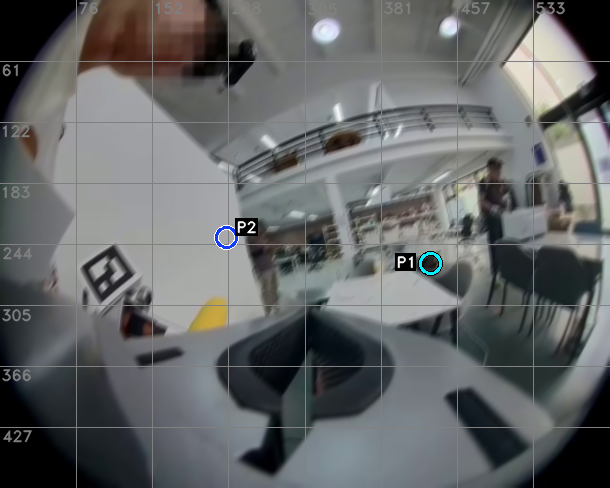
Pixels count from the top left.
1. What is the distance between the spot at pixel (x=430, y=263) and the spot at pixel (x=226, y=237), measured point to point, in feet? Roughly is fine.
12
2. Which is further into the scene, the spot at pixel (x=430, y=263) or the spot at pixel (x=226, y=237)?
spot at pixel (x=430, y=263)
